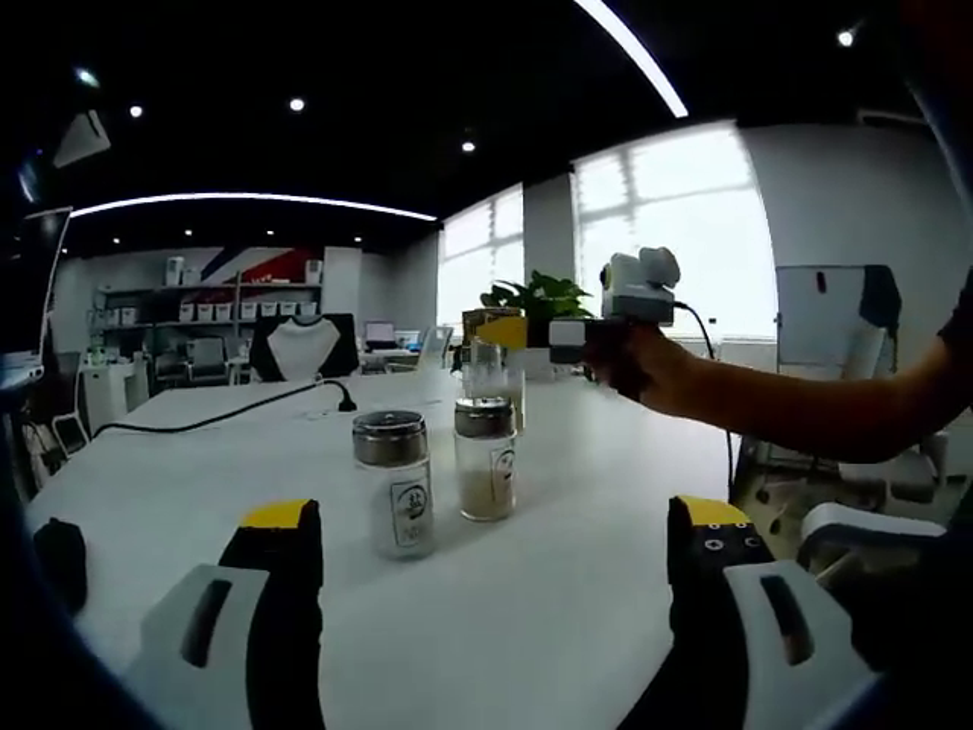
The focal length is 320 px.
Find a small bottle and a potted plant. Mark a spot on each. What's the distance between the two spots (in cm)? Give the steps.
Small bottle: at (484, 418), depth ≈ 21.5 cm
Potted plant: at (549, 297), depth ≈ 103.0 cm
Gap in the image plane ≈ 31.4 cm
Depth gap = 103.0 − 21.5 = 81.5 cm
Distance = √(gap in the image plane² + depth gap²) = √(31.4² + 81.5²) = 87.3 cm
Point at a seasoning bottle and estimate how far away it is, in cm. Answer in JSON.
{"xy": [389, 437], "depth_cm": 16.0}
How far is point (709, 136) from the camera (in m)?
1.631
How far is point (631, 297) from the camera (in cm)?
25.7
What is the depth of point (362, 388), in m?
0.852
